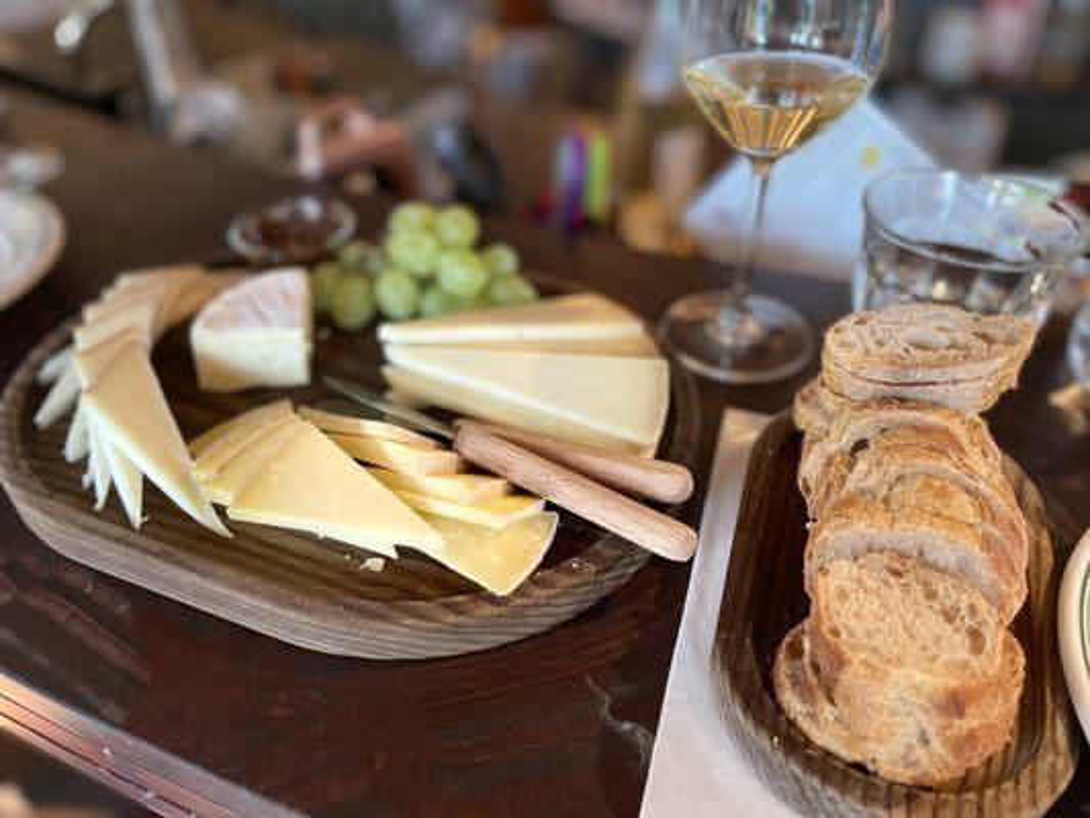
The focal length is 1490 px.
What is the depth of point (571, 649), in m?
0.537
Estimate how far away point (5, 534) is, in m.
0.582
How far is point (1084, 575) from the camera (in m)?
0.529
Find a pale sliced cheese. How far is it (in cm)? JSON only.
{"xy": [557, 385], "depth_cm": 61.0}
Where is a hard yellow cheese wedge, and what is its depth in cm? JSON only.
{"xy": [330, 500], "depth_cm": 54.8}
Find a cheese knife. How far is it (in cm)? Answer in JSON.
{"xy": [549, 475], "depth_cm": 55.3}
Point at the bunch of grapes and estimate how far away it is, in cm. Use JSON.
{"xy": [420, 270], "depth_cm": 67.7}
